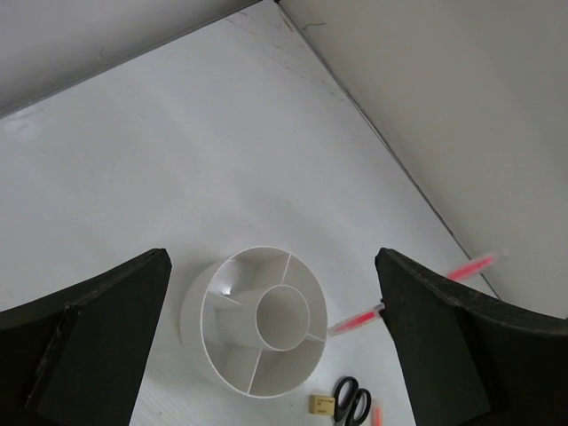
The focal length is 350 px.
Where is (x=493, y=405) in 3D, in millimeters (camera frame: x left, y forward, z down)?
(-42, 70, 38)

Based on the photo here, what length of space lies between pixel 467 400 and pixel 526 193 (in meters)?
0.675

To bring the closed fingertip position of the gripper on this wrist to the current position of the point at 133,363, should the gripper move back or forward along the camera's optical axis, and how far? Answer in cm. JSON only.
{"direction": "back", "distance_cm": 3.4}

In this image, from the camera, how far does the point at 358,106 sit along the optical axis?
0.696 m

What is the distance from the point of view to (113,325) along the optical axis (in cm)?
10.2

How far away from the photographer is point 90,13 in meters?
0.361

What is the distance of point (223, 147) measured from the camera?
483mm

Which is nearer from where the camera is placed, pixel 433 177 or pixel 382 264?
pixel 382 264

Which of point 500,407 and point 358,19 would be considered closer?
point 500,407

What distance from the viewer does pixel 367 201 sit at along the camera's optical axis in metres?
0.619

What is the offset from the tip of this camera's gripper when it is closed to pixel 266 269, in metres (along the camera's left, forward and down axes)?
(0.018, 0.260, 0.044)

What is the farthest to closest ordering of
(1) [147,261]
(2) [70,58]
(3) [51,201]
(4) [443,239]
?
(4) [443,239] > (2) [70,58] > (3) [51,201] > (1) [147,261]

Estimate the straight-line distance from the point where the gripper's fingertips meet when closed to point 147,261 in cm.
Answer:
5.0

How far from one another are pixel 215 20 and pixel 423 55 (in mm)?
346

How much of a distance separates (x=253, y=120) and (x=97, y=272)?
0.301 m

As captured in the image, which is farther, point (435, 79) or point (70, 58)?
point (435, 79)

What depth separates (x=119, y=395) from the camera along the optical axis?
10.6cm

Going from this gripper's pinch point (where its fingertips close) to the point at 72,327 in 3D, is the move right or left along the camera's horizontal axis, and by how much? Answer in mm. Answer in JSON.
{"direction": "left", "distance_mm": 46}

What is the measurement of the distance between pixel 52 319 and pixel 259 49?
1.902 feet

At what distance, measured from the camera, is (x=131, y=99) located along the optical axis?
16.92 inches

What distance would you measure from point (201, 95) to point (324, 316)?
1.115ft

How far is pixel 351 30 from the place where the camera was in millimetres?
617

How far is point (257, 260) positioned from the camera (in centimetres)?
40.7

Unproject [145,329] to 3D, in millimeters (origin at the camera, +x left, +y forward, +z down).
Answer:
(51, 126, 41)

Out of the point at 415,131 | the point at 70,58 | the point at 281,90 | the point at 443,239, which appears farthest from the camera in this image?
the point at 443,239

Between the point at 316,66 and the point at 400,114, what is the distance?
0.185 metres

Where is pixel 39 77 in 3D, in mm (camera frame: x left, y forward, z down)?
(273, 380, -155)
